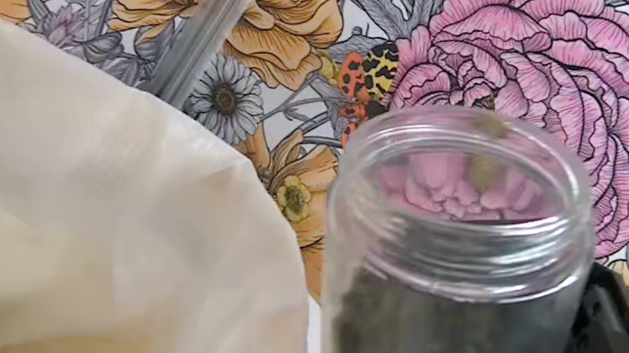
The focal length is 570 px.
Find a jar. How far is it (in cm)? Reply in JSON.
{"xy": [423, 288], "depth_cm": 15.9}
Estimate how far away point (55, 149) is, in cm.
31.5
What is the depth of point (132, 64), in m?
0.749
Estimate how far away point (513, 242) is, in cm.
15.5
